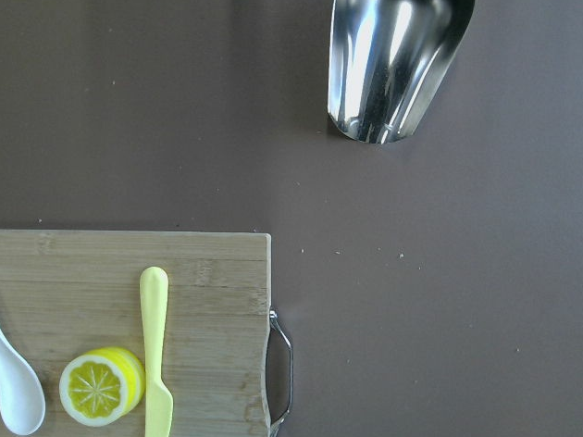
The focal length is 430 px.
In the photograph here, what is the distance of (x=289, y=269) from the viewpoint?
1.172ft

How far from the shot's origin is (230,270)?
1.133 feet

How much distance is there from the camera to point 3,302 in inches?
14.18

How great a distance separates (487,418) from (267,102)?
0.318 m

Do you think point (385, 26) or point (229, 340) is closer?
point (385, 26)

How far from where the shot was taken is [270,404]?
1.200 ft

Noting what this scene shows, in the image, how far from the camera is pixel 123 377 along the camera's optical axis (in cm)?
33.6

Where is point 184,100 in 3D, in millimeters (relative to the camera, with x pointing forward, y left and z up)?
(354, 88, 98)

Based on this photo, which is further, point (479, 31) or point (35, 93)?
point (35, 93)

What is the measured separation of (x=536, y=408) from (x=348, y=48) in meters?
0.326

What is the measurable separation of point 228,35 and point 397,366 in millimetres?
306

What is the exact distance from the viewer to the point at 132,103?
14.06 inches

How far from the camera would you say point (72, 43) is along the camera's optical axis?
1.172 feet

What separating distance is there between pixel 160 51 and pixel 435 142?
236 millimetres

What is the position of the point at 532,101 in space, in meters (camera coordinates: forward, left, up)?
(0.333, -0.189, 0.092)

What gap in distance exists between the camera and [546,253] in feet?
1.118

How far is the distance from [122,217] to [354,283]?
0.669 ft

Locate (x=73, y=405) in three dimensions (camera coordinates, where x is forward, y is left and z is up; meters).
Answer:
(0.339, 0.172, -0.147)

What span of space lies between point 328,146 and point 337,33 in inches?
3.33

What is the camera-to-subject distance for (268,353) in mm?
361
